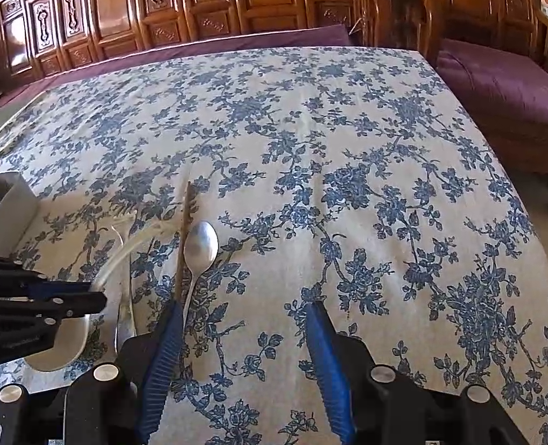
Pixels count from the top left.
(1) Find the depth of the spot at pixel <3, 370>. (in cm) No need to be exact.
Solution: 20 cm.
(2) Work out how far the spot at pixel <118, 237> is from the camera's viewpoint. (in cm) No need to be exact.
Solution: 30 cm.
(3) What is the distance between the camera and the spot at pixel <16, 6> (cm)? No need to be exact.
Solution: 111 cm.
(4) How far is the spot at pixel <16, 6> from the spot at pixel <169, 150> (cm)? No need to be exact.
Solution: 183 cm.
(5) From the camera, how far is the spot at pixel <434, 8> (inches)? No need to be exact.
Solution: 23 in.
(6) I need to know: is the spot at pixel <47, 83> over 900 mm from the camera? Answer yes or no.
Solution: Yes.
